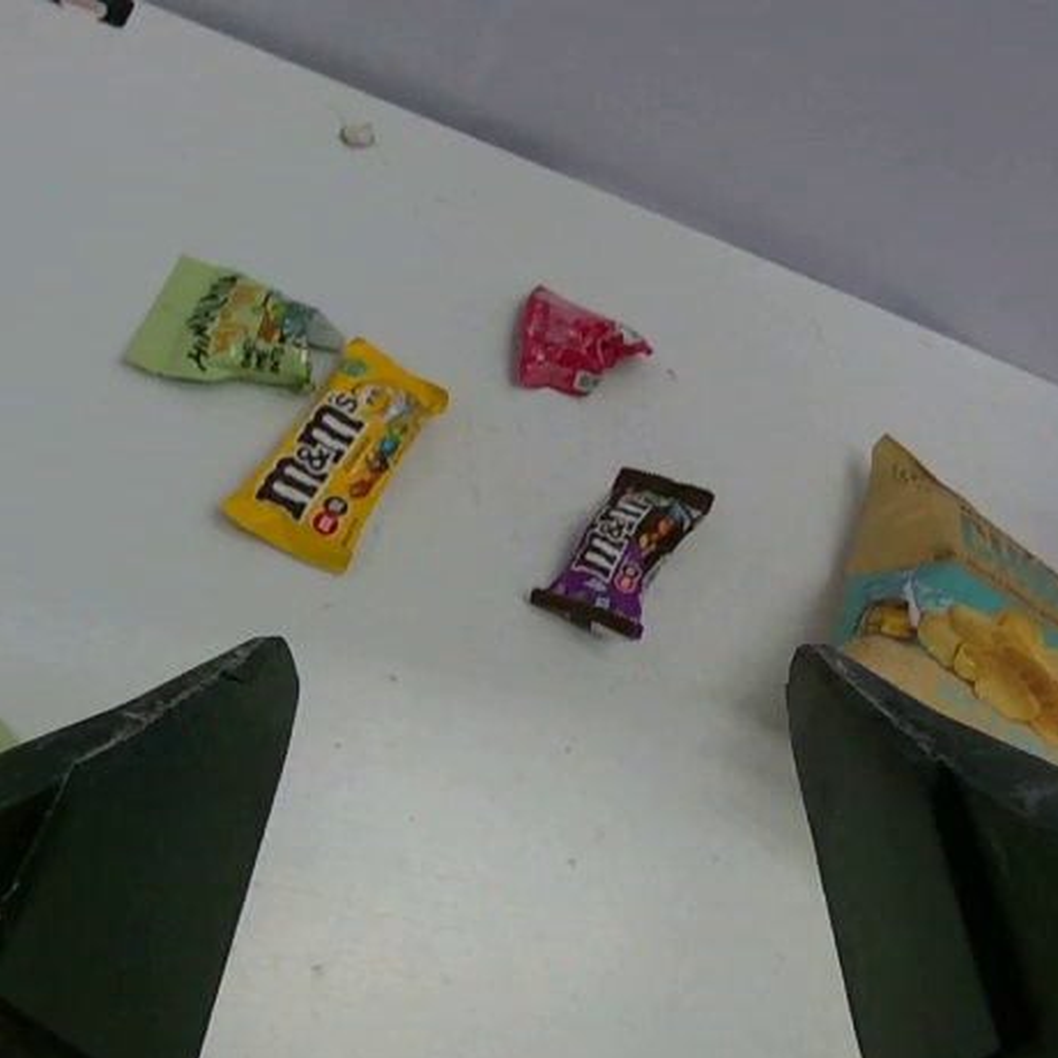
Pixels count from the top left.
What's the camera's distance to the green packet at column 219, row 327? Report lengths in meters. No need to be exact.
0.47 meters

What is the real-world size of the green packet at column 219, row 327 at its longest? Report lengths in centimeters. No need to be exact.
9 centimeters

